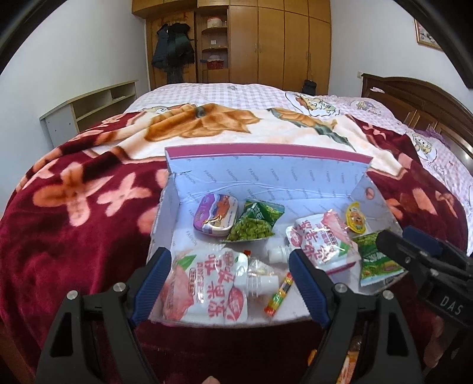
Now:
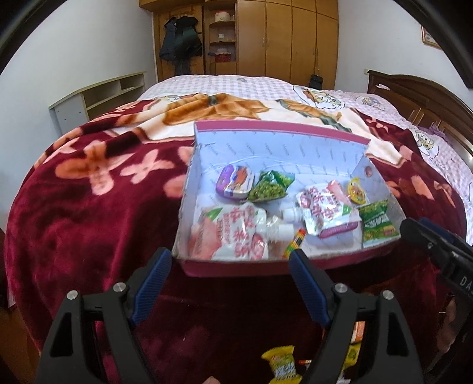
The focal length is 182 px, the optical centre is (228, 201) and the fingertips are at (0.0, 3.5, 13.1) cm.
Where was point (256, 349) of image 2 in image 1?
out of view
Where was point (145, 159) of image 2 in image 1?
[122, 184]
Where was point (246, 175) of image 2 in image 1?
[229, 207]
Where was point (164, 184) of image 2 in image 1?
[139, 218]
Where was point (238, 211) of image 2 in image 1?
[213, 262]
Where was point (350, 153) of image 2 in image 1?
[350, 174]
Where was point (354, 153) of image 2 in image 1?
[354, 174]
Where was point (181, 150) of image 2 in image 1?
[160, 174]
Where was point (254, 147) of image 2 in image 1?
[237, 173]
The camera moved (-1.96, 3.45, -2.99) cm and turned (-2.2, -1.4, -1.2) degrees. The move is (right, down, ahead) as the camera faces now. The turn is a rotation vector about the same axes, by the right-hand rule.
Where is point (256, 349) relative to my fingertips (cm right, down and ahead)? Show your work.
Match in image 1: out of view, so can't triangulate
Depth by eye ≈ 13.1 cm
Right of the camera ≈ 2.7 cm
Down from the camera ≈ 14.3 cm
Offset = (right, down, depth) - fingertips = (2.7, 14.3, 13.1) - (0.0, 3.5, 13.1) = (2.7, 10.8, 0.0) cm
Between the fingers? no
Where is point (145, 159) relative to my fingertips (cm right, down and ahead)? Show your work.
Match in image 1: (122, 184)
Lens distortion: too large to triangulate
Depth by eye ≈ 30.0 cm
Right of the camera ≈ -15.2 cm
Down from the camera ≈ -7.8 cm
Offset = (right, down, depth) - fingertips = (-15.2, -7.8, 30.0) - (0.0, 3.5, 13.1) = (-15.2, -11.3, 16.9) cm
Between the fingers? no
